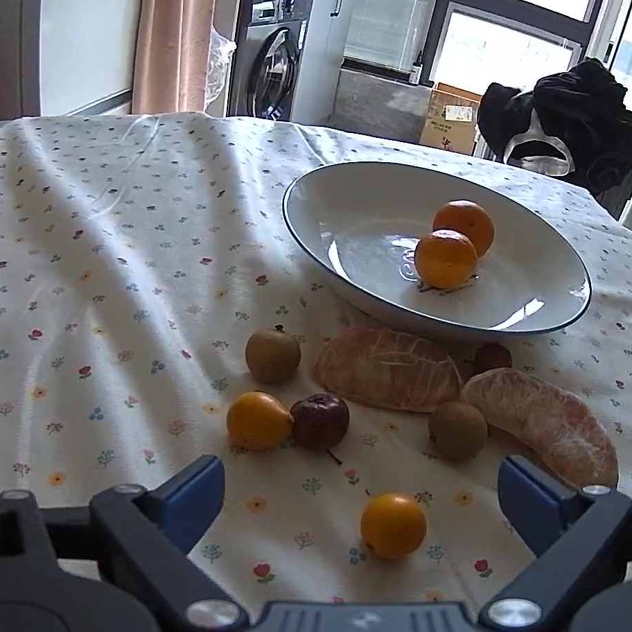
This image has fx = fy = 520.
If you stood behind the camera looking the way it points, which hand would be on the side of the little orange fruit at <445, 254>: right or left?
right

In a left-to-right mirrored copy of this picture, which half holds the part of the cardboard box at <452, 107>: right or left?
left

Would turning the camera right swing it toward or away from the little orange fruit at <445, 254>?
toward

